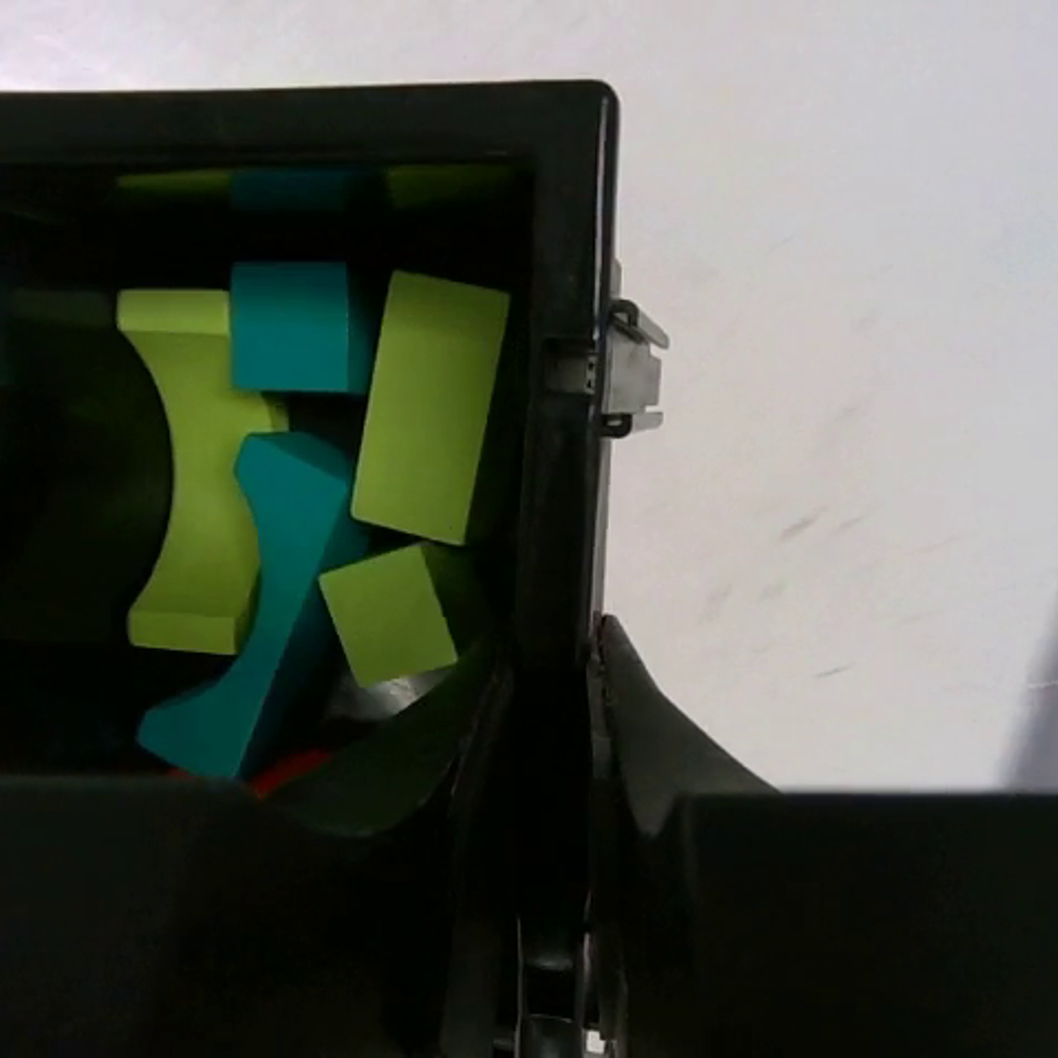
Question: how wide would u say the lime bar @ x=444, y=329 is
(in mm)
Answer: About 21mm

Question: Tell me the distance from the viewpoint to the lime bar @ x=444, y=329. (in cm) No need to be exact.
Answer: About 15cm

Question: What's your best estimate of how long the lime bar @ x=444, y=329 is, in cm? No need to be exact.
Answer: About 4cm

